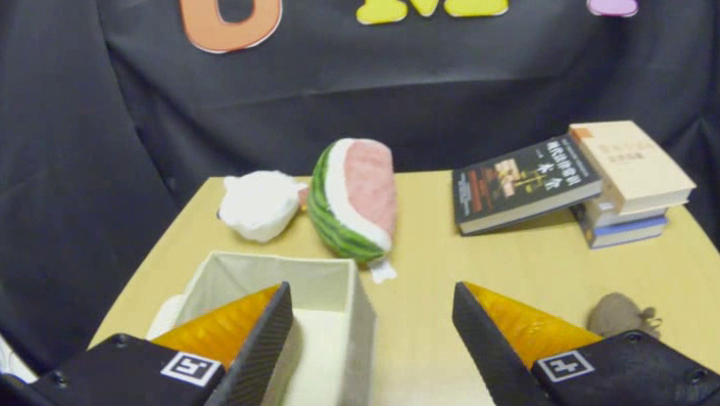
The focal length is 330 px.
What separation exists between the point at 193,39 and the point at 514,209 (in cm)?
87.1

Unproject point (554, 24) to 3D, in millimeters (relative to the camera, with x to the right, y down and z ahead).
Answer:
(452, -454, 552)

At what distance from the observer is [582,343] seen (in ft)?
0.272

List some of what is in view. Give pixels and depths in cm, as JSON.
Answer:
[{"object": "watermelon-slice plush", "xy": [356, 198], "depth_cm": 51.3}, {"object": "cream fabric storage box", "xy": [356, 373], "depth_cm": 30.5}, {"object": "dark book", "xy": [520, 184], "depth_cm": 52.9}, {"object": "white plush", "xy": [260, 205], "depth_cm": 57.4}]

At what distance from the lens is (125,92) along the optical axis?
76.3cm

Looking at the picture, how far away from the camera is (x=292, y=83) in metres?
0.740

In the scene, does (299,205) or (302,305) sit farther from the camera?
(299,205)

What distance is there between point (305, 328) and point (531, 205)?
409 mm

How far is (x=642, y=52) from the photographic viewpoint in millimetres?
540

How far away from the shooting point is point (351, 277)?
0.335 metres

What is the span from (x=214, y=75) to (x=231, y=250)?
0.511 m

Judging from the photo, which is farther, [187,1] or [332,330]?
[187,1]

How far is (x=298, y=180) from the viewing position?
2.556 ft

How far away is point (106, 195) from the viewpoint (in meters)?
0.779

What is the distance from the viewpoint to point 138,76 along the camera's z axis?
73.9 cm

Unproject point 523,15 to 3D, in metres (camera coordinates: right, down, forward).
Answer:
(0.370, -0.468, 0.557)

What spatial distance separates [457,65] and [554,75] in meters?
0.254

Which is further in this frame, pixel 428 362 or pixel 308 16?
pixel 308 16
